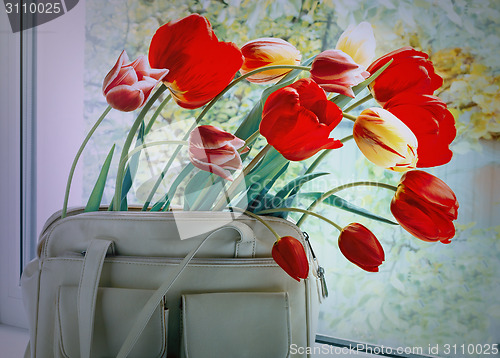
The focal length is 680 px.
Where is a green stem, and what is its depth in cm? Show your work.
Location: (204, 113)
Opposite edges: (142, 207), (292, 65)
Size in the image = sqrt((292 - 142)^2 + (207 - 65)^2) = 207 px
Real size ≈ 21.1 cm
Depth = focal length * real size / size in the image = 680 * 21.1 / 207 = 69.3 cm
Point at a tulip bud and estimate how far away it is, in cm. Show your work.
Location: (425, 207)
Opposite edges: (403, 175), (449, 242)
Size in the image = sqrt((449 - 403)^2 + (242 - 175)^2) = 81 px
Real size ≈ 6.7 cm
Depth = focal length * real size / size in the image = 680 * 6.7 / 81 = 56.2 cm
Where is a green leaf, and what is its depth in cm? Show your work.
Location: (347, 206)
Opposite edges: (301, 193), (398, 224)
Size in the image = sqrt((398 - 301)^2 + (224 - 193)^2) = 102 px
Real size ≈ 10.0 cm
Depth = focal length * real size / size in the image = 680 * 10.0 / 102 = 66.7 cm
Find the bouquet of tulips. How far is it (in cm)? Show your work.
Location: (287, 131)
Opposite edges: (107, 101), (449, 158)
Size in the image = sqrt((449 - 107)^2 + (158 - 101)^2) = 347 px
Real size ≈ 29.2 cm
Depth = focal length * real size / size in the image = 680 * 29.2 / 347 = 57.2 cm
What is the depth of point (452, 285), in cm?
86.7
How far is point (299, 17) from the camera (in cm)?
95.0
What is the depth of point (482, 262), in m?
0.85
